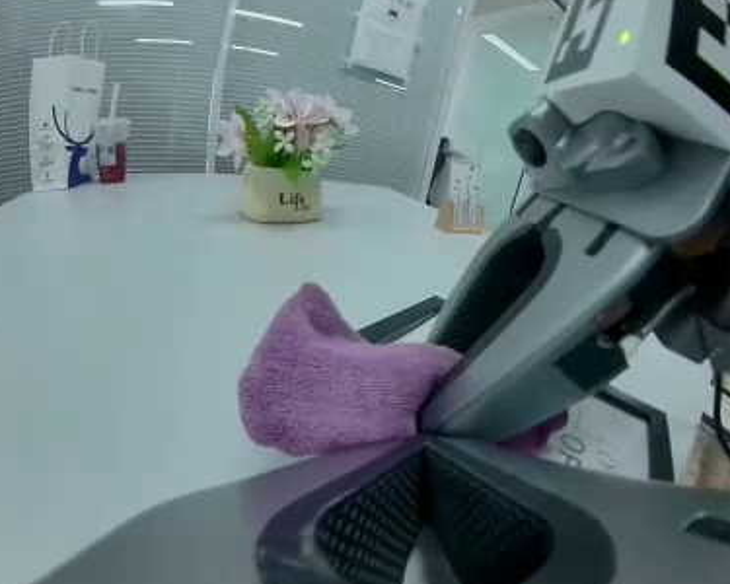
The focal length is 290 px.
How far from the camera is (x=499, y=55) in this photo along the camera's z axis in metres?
1.763

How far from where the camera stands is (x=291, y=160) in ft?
1.199

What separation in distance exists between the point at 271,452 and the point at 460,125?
8.823 ft

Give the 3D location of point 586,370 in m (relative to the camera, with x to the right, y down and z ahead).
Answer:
(0.078, 0.029, 0.085)

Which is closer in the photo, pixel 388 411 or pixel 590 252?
pixel 590 252

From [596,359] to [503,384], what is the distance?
3.6cm

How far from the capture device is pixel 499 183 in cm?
210.2

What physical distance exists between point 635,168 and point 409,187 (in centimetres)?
167.6

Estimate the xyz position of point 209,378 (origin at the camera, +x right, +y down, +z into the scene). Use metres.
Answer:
(-0.083, 0.045, 0.148)

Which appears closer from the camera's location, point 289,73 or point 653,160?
point 653,160

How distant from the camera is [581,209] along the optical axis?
0.092 meters

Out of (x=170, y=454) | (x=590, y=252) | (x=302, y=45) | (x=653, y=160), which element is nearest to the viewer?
(x=653, y=160)

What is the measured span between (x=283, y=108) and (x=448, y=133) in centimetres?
241.5

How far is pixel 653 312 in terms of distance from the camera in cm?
7.8

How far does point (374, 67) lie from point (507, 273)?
1.524m

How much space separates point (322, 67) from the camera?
113.9 centimetres

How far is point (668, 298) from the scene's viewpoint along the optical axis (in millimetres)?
75

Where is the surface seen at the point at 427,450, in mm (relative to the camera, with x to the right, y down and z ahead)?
(17, 48, 81)

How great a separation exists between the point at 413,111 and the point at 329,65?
1.656 ft

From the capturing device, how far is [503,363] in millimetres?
96

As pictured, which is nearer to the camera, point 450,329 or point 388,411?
point 388,411

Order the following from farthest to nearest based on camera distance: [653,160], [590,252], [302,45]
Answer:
[302,45] > [590,252] > [653,160]

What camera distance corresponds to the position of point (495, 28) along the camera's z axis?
1.693 m
